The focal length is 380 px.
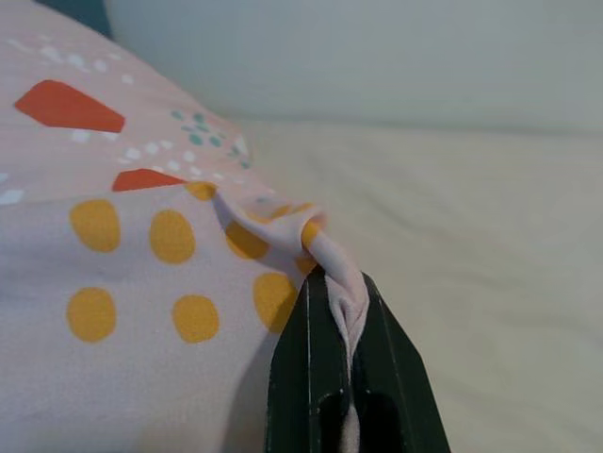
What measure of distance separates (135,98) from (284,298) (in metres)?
0.132

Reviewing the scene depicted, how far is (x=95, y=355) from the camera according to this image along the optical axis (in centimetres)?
9.1

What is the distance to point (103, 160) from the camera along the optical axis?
14.2cm

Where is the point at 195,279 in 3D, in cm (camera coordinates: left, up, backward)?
(2.8, -1.6, -10.3)

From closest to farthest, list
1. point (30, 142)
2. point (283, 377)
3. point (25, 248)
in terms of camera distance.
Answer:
point (283, 377) → point (25, 248) → point (30, 142)

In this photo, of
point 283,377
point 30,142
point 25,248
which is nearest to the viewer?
point 283,377

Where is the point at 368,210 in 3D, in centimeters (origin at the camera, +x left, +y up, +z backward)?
(-10.0, 1.5, -54.4)

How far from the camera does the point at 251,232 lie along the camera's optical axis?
112 millimetres

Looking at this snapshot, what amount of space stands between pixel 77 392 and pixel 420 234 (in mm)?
464

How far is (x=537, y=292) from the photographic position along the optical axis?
411mm

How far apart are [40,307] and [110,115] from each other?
0.318 feet

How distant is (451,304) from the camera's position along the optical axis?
399 mm

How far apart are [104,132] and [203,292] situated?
0.307ft

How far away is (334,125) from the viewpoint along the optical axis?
2.769 ft

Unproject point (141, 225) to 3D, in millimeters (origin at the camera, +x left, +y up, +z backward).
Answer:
(43, -1, -104)

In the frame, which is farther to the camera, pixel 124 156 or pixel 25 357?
pixel 124 156

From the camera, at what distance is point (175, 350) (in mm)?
91

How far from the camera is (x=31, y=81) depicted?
0.536 ft

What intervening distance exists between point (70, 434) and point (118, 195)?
6.0cm

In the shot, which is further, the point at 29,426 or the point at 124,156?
the point at 124,156

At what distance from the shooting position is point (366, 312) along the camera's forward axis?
8.2 centimetres

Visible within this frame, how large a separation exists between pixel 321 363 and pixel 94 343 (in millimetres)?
58

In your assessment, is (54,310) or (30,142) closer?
(54,310)
